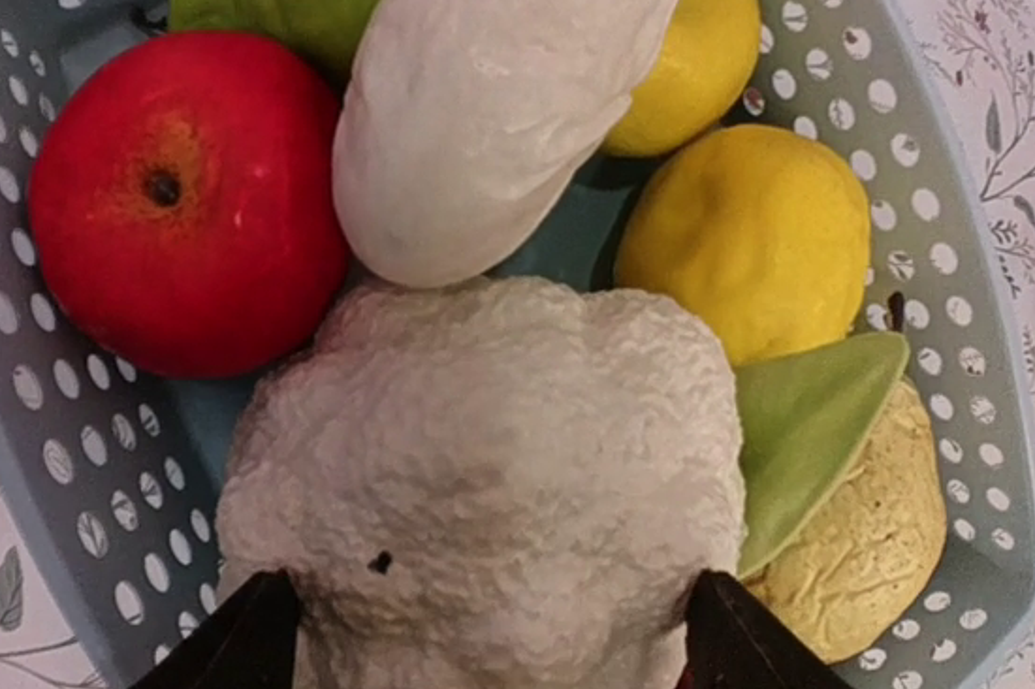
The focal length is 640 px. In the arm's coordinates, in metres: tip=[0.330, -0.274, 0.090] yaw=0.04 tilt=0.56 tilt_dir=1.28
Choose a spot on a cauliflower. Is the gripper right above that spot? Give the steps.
Cauliflower: at (492, 488)
Spot straight below the gripper: (490, 606)
Error right in the picture ≈ -0.002 m
Error up in the picture ≈ 0.022 m
Picture right, in the arm's axes = (cos(yaw), sin(yaw)) = (cos(0.04), sin(0.04)) = (0.999, 0.040)
Picture up, in the arm's axes = (-sin(yaw), cos(yaw)) = (-0.040, 0.999)
Move = error right × picture right + error up × picture up = -0.002 × (0.999, 0.040) + 0.022 × (-0.040, 0.999) = (-0.003, 0.022) m
New position = tip + move = (0.330, -0.274) + (-0.003, 0.022) = (0.327, -0.252) m
Length of the move = √((-0.003)² + 0.022²) = 0.022 m
Lined up (within 0.02 m)? 0.022 ≥ 0.02, so no
